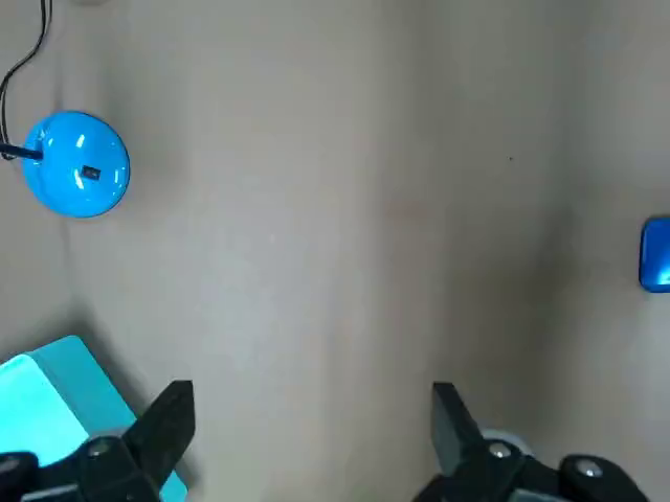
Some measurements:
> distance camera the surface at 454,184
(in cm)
About 56.7 cm
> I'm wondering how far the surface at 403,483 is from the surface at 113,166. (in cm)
About 63.6 cm
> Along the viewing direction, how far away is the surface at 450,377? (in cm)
About 61.0 cm
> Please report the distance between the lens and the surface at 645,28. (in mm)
About 538 mm
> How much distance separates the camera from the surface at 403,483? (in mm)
About 636 mm
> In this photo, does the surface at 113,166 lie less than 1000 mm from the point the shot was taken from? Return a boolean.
True
